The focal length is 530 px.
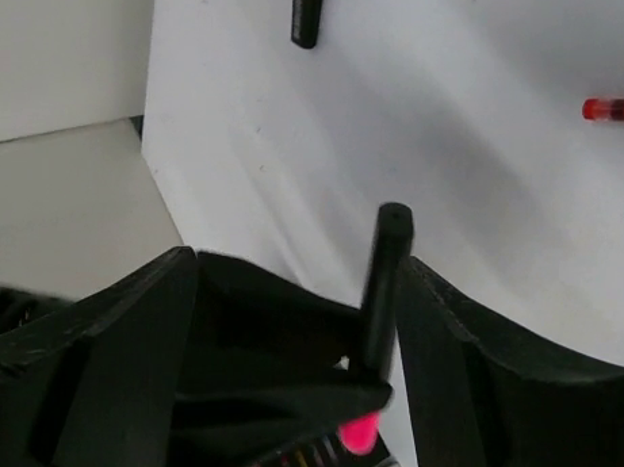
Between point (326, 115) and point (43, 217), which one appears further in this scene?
point (43, 217)

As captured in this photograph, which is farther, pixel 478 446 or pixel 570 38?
pixel 570 38

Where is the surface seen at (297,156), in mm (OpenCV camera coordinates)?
(-13, -66, 452)

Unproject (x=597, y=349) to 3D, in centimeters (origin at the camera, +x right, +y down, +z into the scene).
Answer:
(14.2, 5.8, 26.4)

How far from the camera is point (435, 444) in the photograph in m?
0.10

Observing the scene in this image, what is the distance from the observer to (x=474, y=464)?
0.07 metres

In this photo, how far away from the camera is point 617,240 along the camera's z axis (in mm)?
240

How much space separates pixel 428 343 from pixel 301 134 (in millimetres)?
352

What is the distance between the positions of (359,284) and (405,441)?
0.13m

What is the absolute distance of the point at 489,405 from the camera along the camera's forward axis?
69 millimetres

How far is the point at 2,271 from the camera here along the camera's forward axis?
2.214 ft

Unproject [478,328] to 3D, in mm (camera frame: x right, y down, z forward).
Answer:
(28, 16, 91)

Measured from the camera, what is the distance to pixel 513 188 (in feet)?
0.91

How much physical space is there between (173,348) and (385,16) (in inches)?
10.36

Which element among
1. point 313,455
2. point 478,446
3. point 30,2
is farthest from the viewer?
point 30,2

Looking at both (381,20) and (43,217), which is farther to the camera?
(43,217)

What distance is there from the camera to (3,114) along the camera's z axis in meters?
0.73

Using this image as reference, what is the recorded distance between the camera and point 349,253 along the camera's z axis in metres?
0.43

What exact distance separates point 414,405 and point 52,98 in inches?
31.00

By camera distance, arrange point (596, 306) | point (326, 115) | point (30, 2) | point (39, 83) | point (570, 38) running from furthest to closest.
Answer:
point (39, 83) > point (30, 2) > point (326, 115) > point (596, 306) > point (570, 38)

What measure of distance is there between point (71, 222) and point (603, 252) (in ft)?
2.25

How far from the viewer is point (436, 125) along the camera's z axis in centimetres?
31.1

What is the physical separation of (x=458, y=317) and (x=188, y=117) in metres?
0.59
